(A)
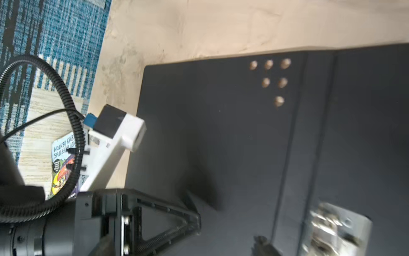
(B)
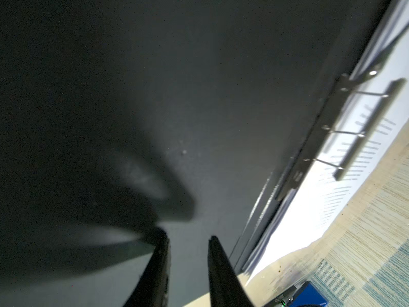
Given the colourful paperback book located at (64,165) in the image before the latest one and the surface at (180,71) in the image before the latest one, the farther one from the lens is the colourful paperback book located at (64,165) in the image before the latest one.
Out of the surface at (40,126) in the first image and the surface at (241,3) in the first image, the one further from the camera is the surface at (40,126) in the first image.
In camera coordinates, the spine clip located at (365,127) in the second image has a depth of 15.6 centimeters.
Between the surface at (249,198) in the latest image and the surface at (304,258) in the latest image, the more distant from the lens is the surface at (304,258) in the latest image.
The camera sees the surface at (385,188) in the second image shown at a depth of 55.5 centimeters.
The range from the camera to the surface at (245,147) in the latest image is 9.2 centimeters.
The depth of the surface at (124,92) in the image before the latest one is 36.6 centimeters.
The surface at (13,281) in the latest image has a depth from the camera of 5.9 centimeters.
